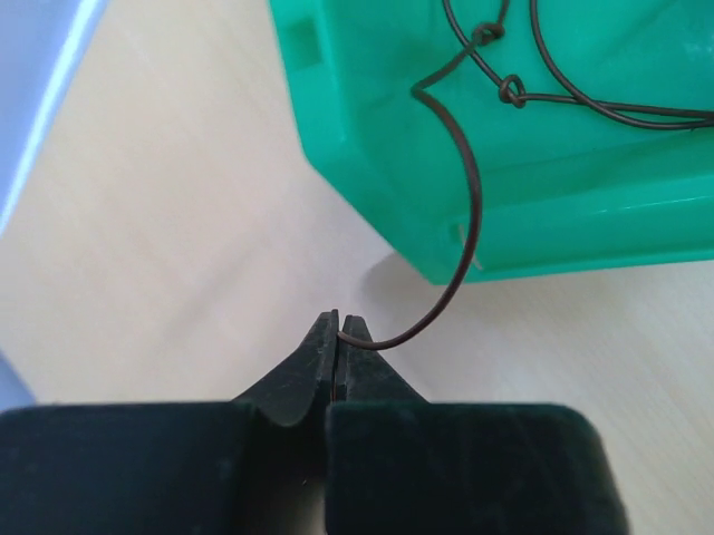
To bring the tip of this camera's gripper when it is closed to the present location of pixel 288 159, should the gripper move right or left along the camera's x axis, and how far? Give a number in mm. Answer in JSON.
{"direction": "left", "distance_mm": 21}

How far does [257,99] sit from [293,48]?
0.334ft

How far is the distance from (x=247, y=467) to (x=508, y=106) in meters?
0.118

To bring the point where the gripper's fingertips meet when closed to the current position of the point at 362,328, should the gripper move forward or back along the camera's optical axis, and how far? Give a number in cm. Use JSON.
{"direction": "back", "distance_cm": 2.4}

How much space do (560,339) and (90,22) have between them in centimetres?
22.2

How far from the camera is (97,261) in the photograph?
231 mm

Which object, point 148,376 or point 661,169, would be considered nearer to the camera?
point 661,169

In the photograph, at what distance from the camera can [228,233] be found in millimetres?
186

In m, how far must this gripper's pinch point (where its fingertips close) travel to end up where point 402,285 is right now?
0.026

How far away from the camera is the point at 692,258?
92mm

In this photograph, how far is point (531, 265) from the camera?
0.102 metres

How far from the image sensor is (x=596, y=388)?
142mm

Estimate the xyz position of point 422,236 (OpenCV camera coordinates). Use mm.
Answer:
(13, -8, 95)

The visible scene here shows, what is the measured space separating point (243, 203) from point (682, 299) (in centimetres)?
15.4

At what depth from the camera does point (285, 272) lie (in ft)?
0.591

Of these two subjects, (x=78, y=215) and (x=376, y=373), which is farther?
(x=78, y=215)

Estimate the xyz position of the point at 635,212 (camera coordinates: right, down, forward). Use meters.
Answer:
(0.054, -0.012, 0.085)

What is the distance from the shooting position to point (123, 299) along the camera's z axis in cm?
23.2

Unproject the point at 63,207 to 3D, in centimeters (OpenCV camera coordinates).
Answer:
(-15.7, -3.5, 22.9)

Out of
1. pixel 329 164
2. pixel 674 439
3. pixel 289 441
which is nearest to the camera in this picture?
pixel 289 441

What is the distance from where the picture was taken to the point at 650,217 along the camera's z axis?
85mm

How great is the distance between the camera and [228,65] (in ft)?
0.527

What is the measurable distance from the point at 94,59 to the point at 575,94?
7.57 inches

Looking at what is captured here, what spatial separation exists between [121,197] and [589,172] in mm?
199

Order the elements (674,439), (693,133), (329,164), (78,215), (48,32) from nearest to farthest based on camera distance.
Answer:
1. (329,164)
2. (693,133)
3. (674,439)
4. (48,32)
5. (78,215)

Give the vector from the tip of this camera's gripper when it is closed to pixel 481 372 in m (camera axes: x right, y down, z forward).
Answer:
(0.050, 0.020, 0.008)

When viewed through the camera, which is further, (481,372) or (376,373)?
(481,372)
